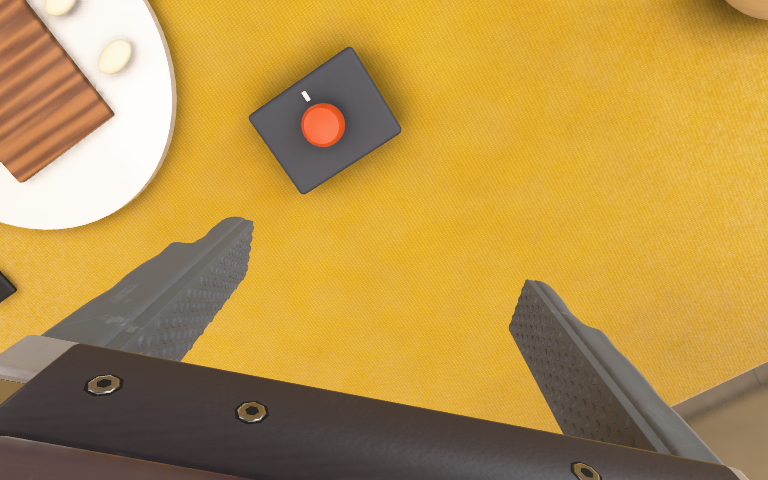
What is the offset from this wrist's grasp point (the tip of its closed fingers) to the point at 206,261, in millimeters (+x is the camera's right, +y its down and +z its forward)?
(-53, -9, -52)

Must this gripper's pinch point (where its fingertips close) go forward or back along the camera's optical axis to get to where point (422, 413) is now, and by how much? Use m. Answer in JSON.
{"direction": "back", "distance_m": 0.112}

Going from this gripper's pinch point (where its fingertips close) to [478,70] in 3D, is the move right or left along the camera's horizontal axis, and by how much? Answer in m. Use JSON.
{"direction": "right", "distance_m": 0.102}

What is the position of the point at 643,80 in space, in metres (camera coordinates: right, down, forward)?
(0.285, -0.175, 0.498)

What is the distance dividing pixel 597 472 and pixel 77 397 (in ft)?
0.246

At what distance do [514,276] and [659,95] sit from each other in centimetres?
25.9

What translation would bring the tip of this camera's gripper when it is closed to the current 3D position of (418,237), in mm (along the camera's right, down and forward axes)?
(41, -18, 370)

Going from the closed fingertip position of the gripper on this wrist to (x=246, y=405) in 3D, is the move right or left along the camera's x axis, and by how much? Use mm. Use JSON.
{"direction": "left", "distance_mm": 21}

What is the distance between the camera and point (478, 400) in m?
0.627

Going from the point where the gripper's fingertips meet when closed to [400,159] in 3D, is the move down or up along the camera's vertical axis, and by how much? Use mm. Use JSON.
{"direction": "up", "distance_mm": 108}

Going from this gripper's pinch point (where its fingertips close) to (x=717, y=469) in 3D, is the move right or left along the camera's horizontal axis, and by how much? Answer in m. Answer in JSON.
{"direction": "right", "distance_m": 0.055}

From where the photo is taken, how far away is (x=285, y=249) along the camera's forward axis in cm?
56.0

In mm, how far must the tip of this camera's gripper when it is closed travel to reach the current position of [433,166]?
362

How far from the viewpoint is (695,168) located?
0.528 meters

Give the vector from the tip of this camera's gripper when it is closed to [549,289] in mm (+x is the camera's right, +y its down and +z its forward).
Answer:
(64, 4, -9)

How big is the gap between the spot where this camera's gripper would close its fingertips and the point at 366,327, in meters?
0.420

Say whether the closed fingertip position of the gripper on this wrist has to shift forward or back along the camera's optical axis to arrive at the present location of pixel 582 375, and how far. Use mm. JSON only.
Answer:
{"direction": "back", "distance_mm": 57}

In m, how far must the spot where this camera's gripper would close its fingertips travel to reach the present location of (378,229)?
0.368

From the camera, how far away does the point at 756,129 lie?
0.514 meters

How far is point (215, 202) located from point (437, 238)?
27.0 centimetres
